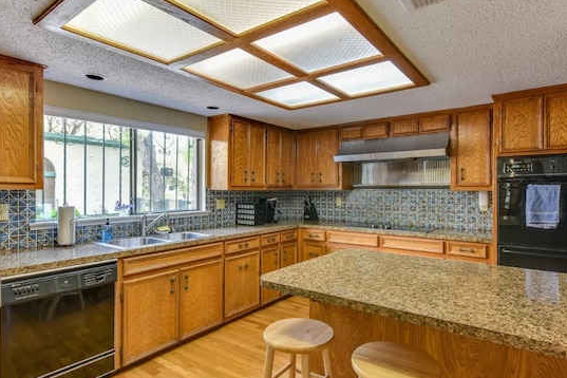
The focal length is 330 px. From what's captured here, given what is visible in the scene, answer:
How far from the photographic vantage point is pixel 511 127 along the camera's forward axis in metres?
2.87

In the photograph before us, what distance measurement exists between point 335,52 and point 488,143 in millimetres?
2239

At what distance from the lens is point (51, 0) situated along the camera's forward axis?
152 centimetres

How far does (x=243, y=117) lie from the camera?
12.8ft

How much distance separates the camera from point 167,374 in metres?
2.42

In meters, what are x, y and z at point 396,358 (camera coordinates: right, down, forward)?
(0.46, 0.70, 1.33)

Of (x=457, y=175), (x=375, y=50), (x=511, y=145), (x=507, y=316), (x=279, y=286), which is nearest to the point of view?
(x=507, y=316)

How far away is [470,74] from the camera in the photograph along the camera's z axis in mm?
2395

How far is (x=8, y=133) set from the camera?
87.0 inches

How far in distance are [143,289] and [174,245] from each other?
0.41 metres

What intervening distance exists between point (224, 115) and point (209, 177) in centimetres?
75

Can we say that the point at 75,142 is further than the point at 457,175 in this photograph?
No

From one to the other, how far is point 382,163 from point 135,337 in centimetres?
327

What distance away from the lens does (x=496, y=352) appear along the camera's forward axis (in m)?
1.35

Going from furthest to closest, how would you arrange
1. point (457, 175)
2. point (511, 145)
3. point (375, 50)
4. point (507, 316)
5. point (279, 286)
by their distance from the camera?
point (457, 175) → point (511, 145) → point (375, 50) → point (279, 286) → point (507, 316)

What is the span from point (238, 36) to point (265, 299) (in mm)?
2896

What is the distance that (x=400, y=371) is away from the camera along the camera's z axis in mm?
1253

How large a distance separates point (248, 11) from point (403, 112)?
2.57m

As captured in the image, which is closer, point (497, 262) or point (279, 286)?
point (279, 286)

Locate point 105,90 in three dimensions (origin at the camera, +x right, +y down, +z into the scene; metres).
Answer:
(-1.54, -0.85, 2.87)

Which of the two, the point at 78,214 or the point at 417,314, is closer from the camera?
the point at 417,314

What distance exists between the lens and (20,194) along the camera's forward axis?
2496 millimetres

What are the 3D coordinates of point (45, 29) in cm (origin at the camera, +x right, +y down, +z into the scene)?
(-125, -85, 176)
